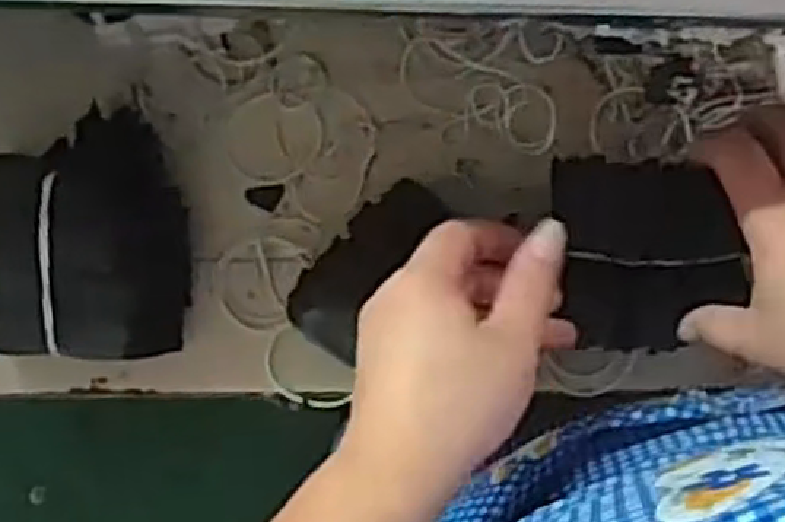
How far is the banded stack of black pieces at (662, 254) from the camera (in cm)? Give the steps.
Opposite edges: (564, 263), (751, 261)
True span ~ 8.3 cm
Span in the image = sqrt((751 - 564)**2 + (263 - 261)**2) = 187 px
Focal length ~ 1080 px
Depth = focal length * true span / span in the image = 1080 * 8.3 / 187 = 47.9 cm
